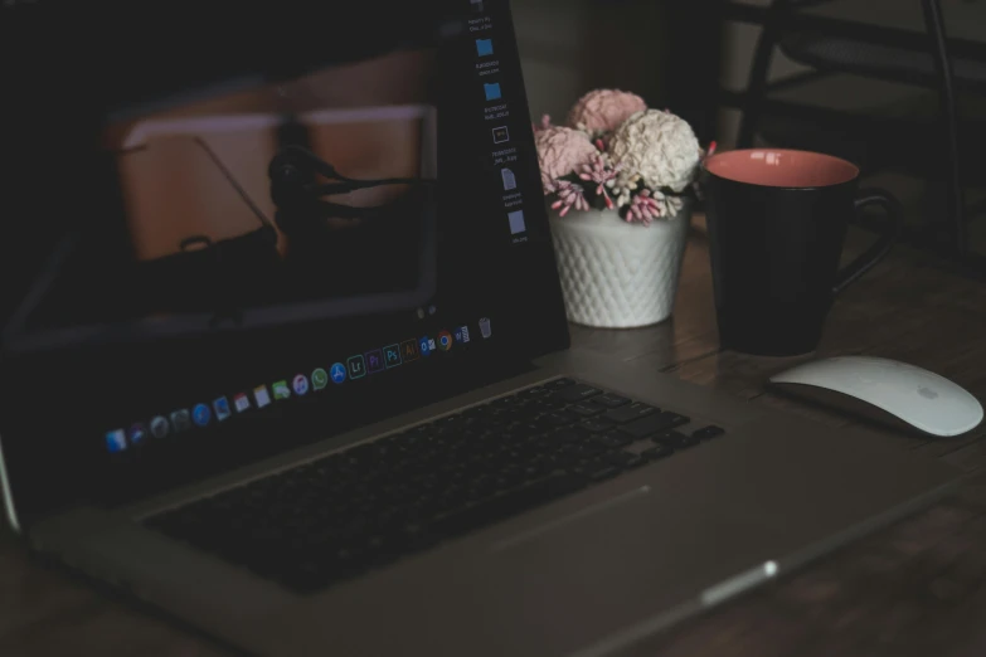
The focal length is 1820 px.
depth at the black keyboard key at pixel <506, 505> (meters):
0.817
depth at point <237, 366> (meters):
0.864
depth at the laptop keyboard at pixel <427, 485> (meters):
0.827
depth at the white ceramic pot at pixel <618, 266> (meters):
1.049
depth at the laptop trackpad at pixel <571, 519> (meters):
0.809
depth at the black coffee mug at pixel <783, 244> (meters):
0.993
